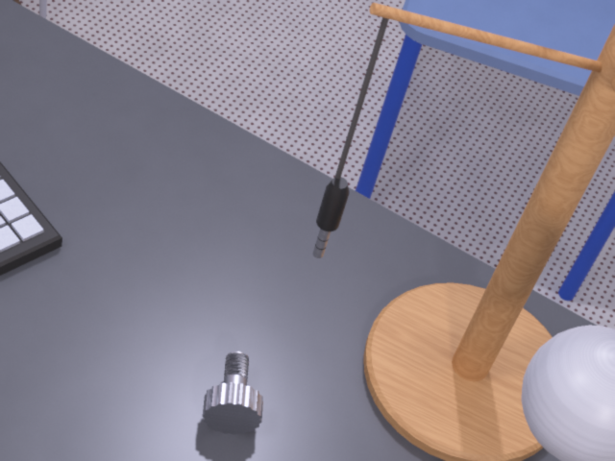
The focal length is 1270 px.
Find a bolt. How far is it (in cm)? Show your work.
Location: (233, 400)
Opposite edges: (233, 351), (233, 433)
Span in the image = 433 - 351 = 82 px
True span ≈ 5.4 cm
Depth = focal length * true span / span in the image = 1270 * 5.4 / 82 = 83.6 cm
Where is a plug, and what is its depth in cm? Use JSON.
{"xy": [331, 212], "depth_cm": 69.9}
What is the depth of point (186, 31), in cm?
239.2
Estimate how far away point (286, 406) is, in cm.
85.2
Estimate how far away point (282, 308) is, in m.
0.903
